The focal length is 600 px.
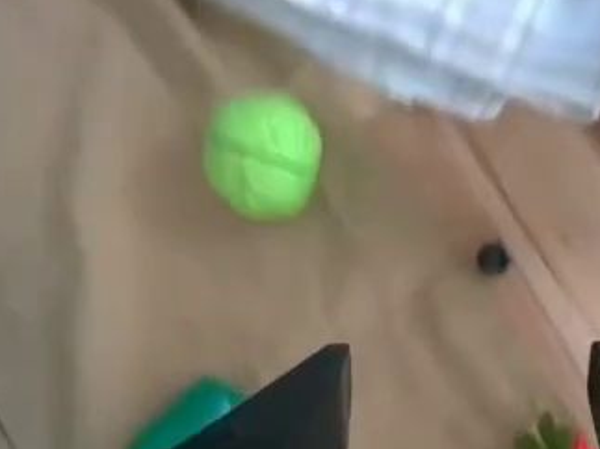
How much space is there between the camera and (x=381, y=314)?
272 mm

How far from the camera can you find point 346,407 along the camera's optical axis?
10.0 cm

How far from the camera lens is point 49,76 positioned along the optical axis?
0.318 m

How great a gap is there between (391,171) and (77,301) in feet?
0.516

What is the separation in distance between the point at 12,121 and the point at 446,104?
207 mm

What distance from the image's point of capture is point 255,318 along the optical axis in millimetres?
285

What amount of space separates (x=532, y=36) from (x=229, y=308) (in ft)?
0.592

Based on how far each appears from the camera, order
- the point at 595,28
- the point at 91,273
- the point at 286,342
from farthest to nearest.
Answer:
the point at 91,273 → the point at 286,342 → the point at 595,28

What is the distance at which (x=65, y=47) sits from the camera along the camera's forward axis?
31.7 cm

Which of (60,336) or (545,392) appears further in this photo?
(60,336)

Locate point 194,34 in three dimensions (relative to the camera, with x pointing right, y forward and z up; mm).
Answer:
(-46, 296, 86)

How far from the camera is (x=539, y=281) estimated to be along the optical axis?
256 mm

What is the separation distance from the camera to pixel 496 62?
250mm

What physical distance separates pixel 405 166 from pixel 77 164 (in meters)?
0.154

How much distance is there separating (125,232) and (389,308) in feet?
0.419

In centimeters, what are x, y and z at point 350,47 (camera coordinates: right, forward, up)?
(2.3, 27.5, 7.9)

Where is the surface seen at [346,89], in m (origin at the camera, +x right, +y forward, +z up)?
(0.022, 0.283, 0.061)

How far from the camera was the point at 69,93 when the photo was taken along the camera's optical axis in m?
0.315

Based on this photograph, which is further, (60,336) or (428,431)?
(60,336)

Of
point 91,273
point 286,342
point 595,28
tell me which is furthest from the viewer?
point 91,273

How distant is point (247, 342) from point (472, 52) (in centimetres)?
16.3

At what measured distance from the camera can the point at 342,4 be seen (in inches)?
10.48

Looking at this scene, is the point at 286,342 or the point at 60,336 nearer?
the point at 286,342
